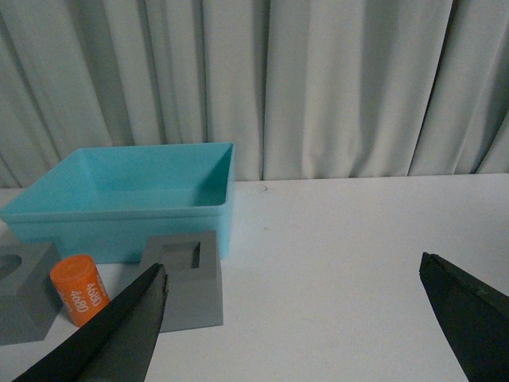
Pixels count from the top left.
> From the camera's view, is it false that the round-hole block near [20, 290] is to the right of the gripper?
Yes.
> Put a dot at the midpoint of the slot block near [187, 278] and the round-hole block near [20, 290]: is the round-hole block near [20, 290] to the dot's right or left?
Left.
